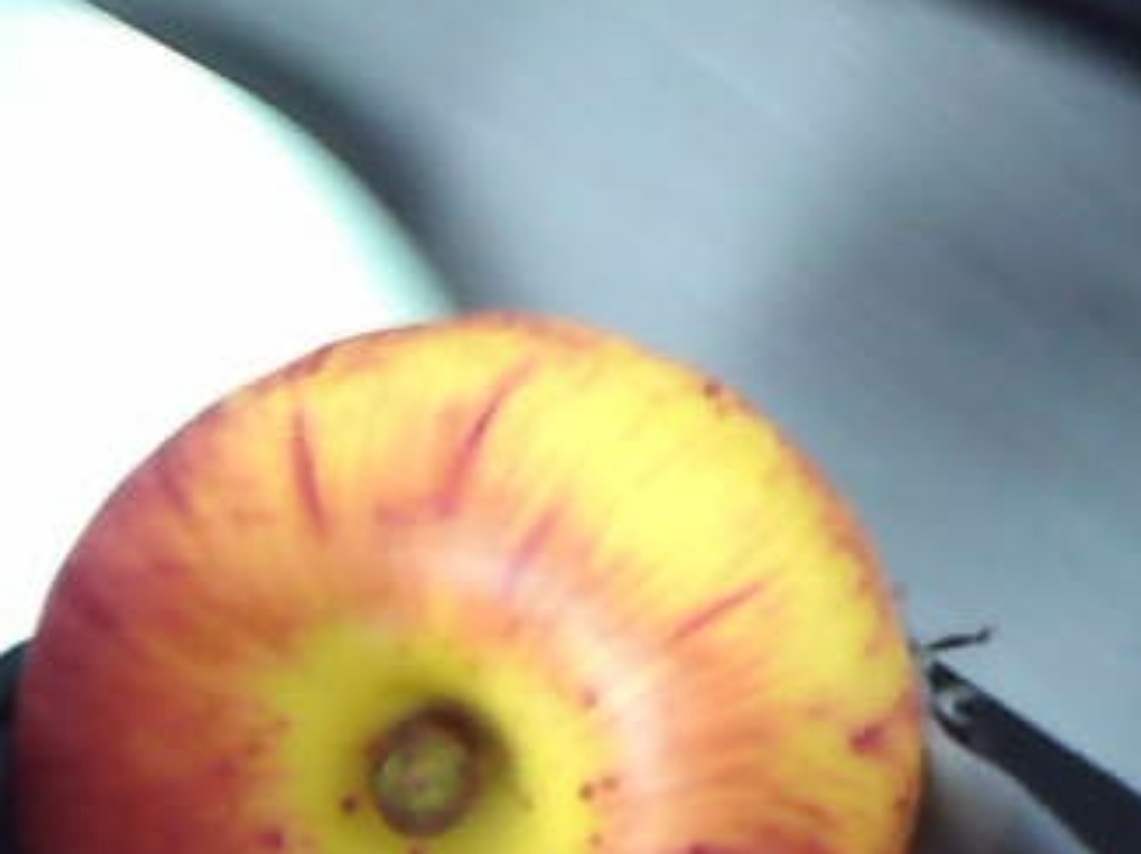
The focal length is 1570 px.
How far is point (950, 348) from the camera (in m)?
0.266
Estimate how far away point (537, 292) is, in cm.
28.0
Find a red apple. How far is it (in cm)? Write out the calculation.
Pixel: (470, 698)
Endpoints: (19, 776), (919, 757)
Span in the image = √((919 - 19)² + (776 - 757)²) = 900 px
True span ≈ 6.9 cm
Depth = focal length × true span / span in the image = 1570 × 6.9 / 900 = 12.0 cm
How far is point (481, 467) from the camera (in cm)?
11.7
